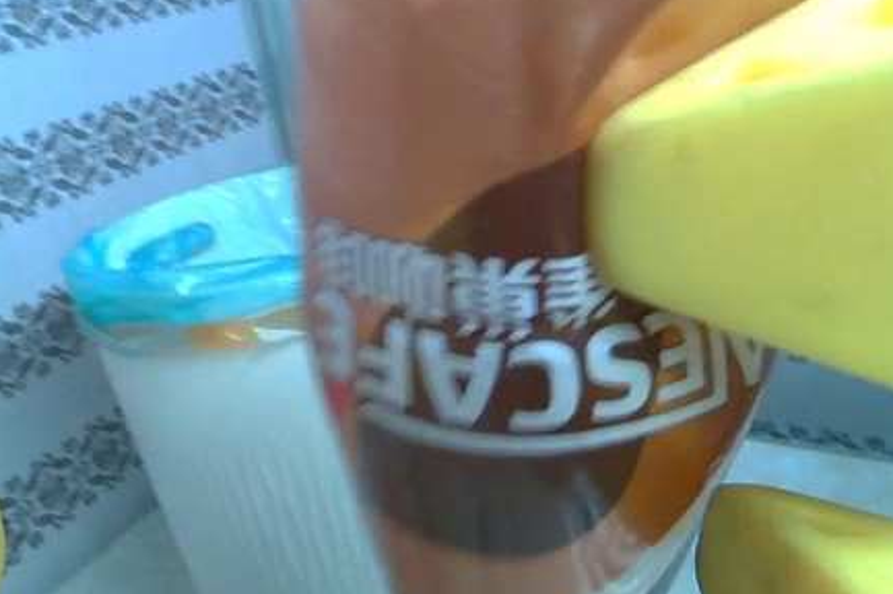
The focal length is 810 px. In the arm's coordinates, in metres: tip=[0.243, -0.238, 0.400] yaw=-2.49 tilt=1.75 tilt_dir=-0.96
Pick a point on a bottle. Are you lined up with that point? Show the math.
Bottle: at (522, 238)
Going straight down, the gripper lands at: (349, 519)
Error right in the picture ≈ 0.022 m
Error up in the picture ≈ -0.013 m (measured parallel to the ground, though from here the point appears above the landing spot)
Picture right, in the arm's axes = (cos(yaw), sin(yaw)) = (cos(-2.49), sin(-2.49)) = (-0.795, -0.606)
Picture up, in the arm's axes = (-sin(yaw), cos(yaw)) = (0.606, -0.795)
Move = error right × picture right + error up × picture up = 0.022 × (-0.795, -0.606) + (-0.013) × (0.606, -0.795) = (-0.025, -0.003) m
New position = tip + move = (0.243, -0.238) + (-0.025, -0.003) = (0.218, -0.241) m
Distance to move = √((-0.025)² + (-0.003)²) = 0.025 m
Lined up (within 0.02 m)? 0.025 ≥ 0.02, so no
